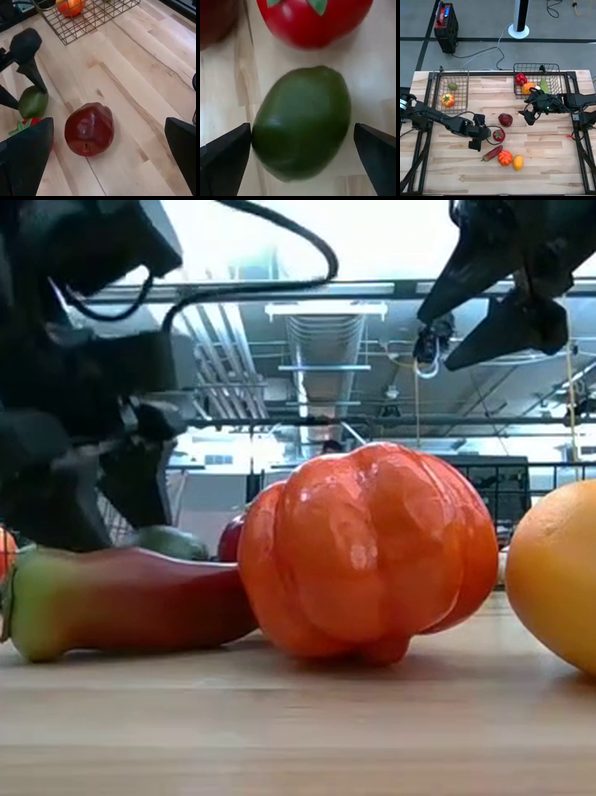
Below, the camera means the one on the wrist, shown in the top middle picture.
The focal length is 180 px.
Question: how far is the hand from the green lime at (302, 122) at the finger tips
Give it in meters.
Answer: 0.02 meters

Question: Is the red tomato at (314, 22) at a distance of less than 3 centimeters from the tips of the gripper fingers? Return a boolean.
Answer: false

